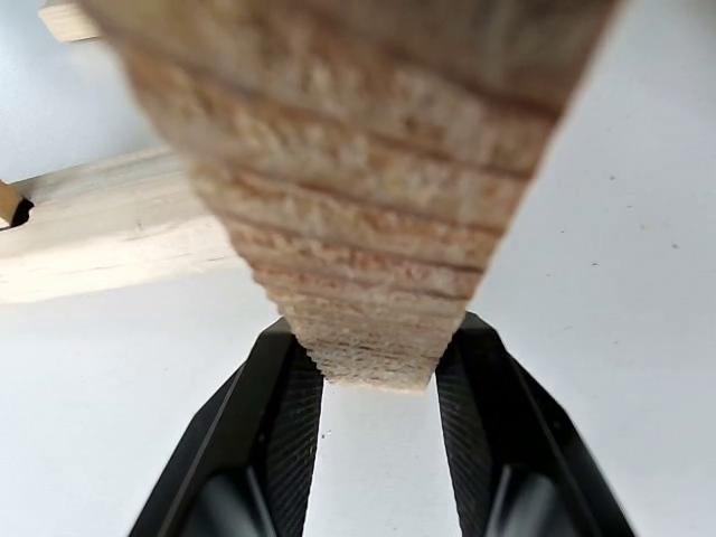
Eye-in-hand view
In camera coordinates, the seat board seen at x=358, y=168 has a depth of 0.04 m.
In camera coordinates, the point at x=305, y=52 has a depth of 0.03 m.
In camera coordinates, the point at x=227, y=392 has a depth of 0.06 m.
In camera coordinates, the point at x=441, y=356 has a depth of 0.07 m.
